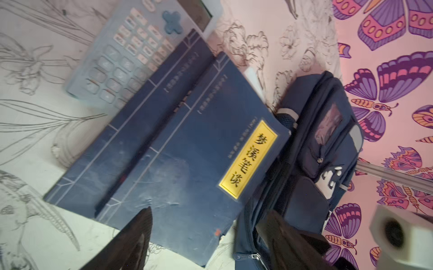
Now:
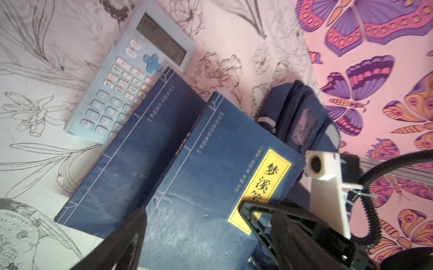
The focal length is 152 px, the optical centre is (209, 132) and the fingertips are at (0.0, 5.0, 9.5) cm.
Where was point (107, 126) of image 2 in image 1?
[115, 92]
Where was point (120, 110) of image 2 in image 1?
[131, 74]
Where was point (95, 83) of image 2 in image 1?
[103, 35]
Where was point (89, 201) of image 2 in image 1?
[88, 179]
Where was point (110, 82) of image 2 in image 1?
[121, 37]
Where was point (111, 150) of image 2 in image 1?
[118, 121]
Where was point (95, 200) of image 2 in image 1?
[96, 179]
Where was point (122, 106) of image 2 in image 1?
[134, 69]
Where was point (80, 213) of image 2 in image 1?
[77, 192]
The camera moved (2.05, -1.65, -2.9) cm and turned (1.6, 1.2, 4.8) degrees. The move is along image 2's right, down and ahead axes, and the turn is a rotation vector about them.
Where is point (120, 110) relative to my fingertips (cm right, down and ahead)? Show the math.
In image 1: (131, 74)
Lens distortion: small, but non-square pixels can throw off triangulation
Depth ~ 16.9 cm
Right of the camera = (x - centre x) * depth / focal length = (120 - 209) * 16.9 / 152 = -9.9 cm
Down from the camera = (y - centre y) * depth / focal length = (110 - 132) * 16.9 / 152 = -2.4 cm
Offset = (right, down, depth) - fingertips = (-9.9, -2.4, 16.9) - (0.0, 5.0, 9.5) = (-9.9, -7.4, 7.4) cm
Between the fingers? no
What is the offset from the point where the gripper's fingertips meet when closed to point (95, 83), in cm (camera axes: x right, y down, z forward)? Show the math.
In image 1: (103, 35)
Lens distortion: small
With the camera's turn undone = (103, 35) rotated by (-1.6, -1.2, -4.8) degrees = (92, 49)
Disparity in y = 49 - 83 = -34 px
Pixels from centre = 49 - 132 = -83 px
Depth = (focal length * move down - pixels from centre * move ahead) / disparity = (152 * (-1.65) - (-83) * (-2.9)) / (-34) = (-250.8 - 240.7) / (-34) = -491.5 / (-34) = 14.5 cm
Right of the camera ~ -10.9 cm
Down from the camera ~ -4.4 cm
Offset = (right, down, depth) - fingertips = (-10.9, -4.4, 14.5) - (0.0, 5.0, 9.5) = (-10.9, -9.4, 5.0) cm
Between the fingers? no
